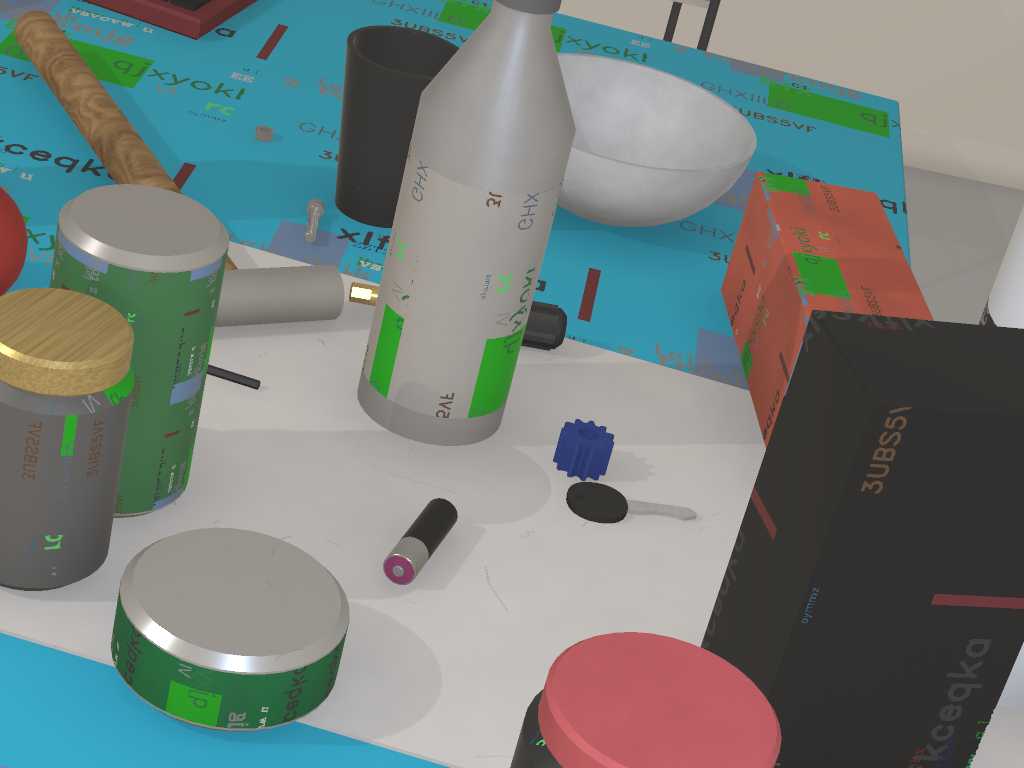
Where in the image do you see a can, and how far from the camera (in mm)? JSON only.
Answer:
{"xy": [229, 629], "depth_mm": 767}

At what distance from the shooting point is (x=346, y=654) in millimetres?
826

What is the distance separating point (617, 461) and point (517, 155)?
16.8 cm

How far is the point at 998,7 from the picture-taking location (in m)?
3.48

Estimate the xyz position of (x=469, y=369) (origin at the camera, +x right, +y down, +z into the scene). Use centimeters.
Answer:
(-1.9, -0.6, 95.1)

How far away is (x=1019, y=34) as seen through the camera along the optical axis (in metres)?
3.51

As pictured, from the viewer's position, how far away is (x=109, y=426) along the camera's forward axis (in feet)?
2.58

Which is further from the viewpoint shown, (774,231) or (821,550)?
(774,231)

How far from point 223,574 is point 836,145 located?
0.71 meters

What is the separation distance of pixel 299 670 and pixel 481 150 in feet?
0.81

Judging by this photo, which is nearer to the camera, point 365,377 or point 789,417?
point 789,417

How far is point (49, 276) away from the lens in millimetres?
1026

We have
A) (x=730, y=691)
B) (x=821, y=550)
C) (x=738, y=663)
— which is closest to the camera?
(x=730, y=691)

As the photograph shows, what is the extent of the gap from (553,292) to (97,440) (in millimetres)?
388

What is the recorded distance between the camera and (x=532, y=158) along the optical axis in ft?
2.96

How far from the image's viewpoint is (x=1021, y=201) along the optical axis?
360.5 centimetres

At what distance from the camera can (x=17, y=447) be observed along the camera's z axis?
777 millimetres

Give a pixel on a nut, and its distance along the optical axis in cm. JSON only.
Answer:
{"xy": [264, 133], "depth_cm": 120.4}

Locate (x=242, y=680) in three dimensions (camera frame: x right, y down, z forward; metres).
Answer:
(-0.095, 0.105, 0.757)
